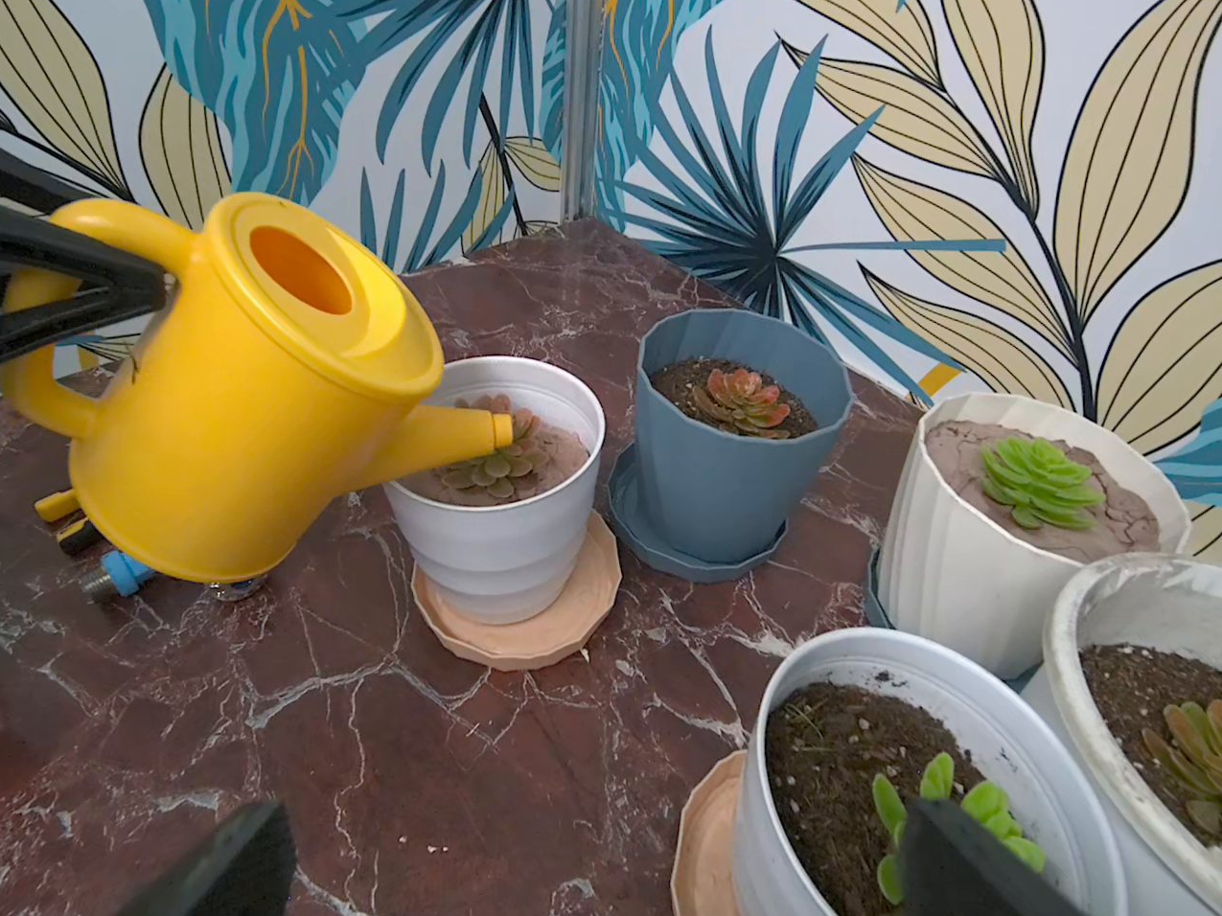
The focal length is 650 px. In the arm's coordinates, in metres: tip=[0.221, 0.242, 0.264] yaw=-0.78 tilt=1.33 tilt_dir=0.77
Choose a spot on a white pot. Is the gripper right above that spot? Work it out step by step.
White pot: at (505, 535)
Spot straight below the gripper: below the picture
Error right in the picture: about -0.034 m
Error up in the picture: about 0.188 m
Picture right, in the arm's axes = (cos(yaw), sin(yaw)) = (cos(-0.78), sin(-0.78)) = (0.711, -0.703)
Picture up, in the arm's axes = (-sin(yaw), cos(yaw)) = (0.703, 0.711)
Move = error right * picture right + error up * picture up = -0.034 * (0.711, -0.703) + 0.188 * (0.703, 0.711) = (0.108, 0.158) m
New position = tip + move = (0.221, 0.242) + (0.108, 0.158) = (0.329, 0.400) m
Length of the move = sqrt(0.108^2 + 0.158^2) = 0.191 m
Lined up (within 0.02 m)? 0.191 >= 0.02, so no
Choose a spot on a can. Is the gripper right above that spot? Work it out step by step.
Can: at (247, 396)
Spot straight below the gripper: below the picture
Error right in the picture: about -0.117 m
Error up in the picture: about 0.141 m
Picture right, in the arm's axes = (cos(yaw), sin(yaw)) = (cos(-0.78), sin(-0.78)) = (0.711, -0.703)
Picture up, in the arm's axes = (-sin(yaw), cos(yaw)) = (0.703, 0.711)
Move = error right * picture right + error up * picture up = -0.117 * (0.711, -0.703) + 0.141 * (0.703, 0.711) = (0.016, 0.183) m
New position = tip + move = (0.221, 0.242) + (0.016, 0.183) = (0.237, 0.425) m
Length of the move = sqrt(0.016^2 + 0.183^2) = 0.184 m
Lined up (within 0.02 m)? 0.184 >= 0.02, so no
